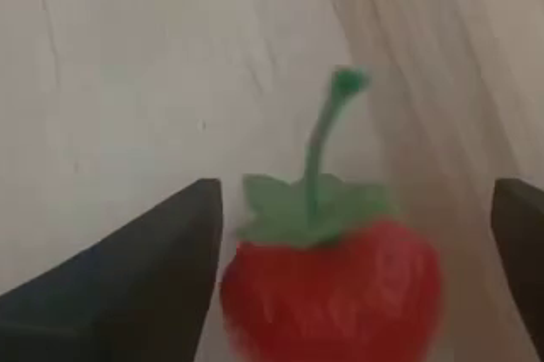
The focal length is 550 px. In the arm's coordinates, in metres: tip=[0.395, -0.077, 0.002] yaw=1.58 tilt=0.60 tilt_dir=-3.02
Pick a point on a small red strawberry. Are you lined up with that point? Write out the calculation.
Small red strawberry: pixel (327, 293)
Spot straight below the gripper: (366, 195)
Gap right in the picture: about -0.007 m
Gap up in the picture: about -0.017 m
Picture right, in the arm's axes = (cos(yaw), sin(yaw)) = (cos(1.58), sin(1.58)) = (-0.009, 1.000)
Picture up, in the arm's axes = (-sin(yaw), cos(yaw)) = (-1.000, -0.009)
Move = gap right * picture right + gap up * picture up = -0.007 * (-0.009, 1.000) + (-0.017) * (-1.000, -0.009) = (0.017, -0.007) m
Goal = tip + move = (0.395, -0.077) + (0.017, -0.007) = (0.412, -0.084) m
Distance to move = sqrt(0.017^2 + (-0.007)^2) = 0.018 m
Lined up (within 0.02 m)? 0.018 < 0.02, so yes
